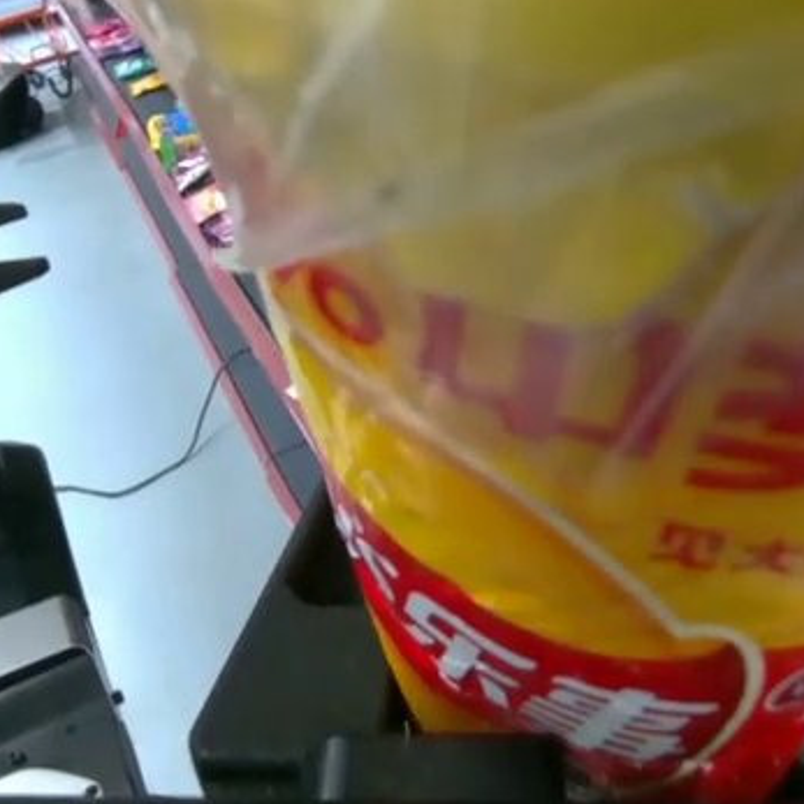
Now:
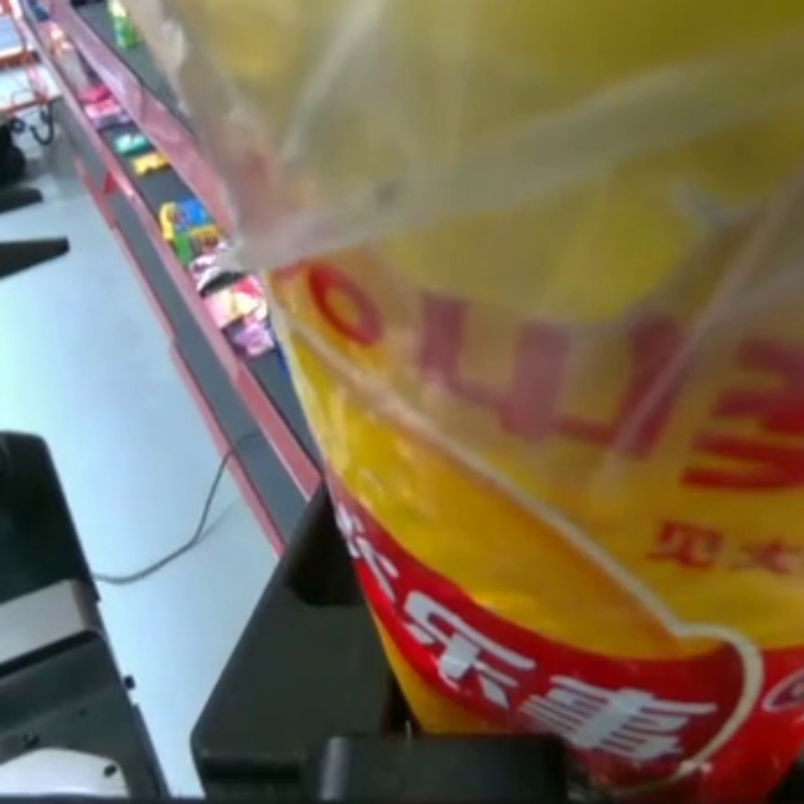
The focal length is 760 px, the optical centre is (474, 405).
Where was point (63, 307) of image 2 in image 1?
[72, 246]
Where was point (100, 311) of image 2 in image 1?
[107, 249]
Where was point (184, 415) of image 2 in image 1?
[182, 343]
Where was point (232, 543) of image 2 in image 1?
[223, 460]
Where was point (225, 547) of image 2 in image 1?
[217, 465]
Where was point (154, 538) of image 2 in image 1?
[146, 458]
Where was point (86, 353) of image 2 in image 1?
[91, 288]
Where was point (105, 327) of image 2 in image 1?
[111, 264]
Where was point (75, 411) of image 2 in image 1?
[77, 341]
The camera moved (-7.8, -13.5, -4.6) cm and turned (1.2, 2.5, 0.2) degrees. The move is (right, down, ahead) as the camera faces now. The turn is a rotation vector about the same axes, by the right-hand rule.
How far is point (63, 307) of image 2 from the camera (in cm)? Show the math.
In image 1: (72, 246)
Lens distortion: small
With the camera's turn undone = (72, 246) rotated by (-1.2, -2.5, -0.2) degrees = (30, 260)
Disparity in y = 260 - 307 = -47 px
Pixels from centre = 260 - 405 = -145 px
Depth = (focal length * move down - pixels from centre * move ahead) / disparity = (760 * (-13.5) - (-145) * (-4.6)) / (-47) = (-10260 - 667) / (-47) = -10927 / (-47) = 232.5 cm
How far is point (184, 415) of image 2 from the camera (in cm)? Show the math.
In image 1: (182, 343)
Lens distortion: small
With the camera's turn undone = (182, 343) rotated by (-1.2, -2.5, -0.2) degrees = (144, 359)
Disparity in y = 359 - 415 = -56 px
Pixels from centre = 359 - 405 = -46 px
Depth = (focal length * move down - pixels from centre * move ahead) / disparity = (760 * (-13.5) - (-46) * (-4.6)) / (-56) = (-10260 - 211.6) / (-56) = -10471.6 / (-56) = 187.0 cm
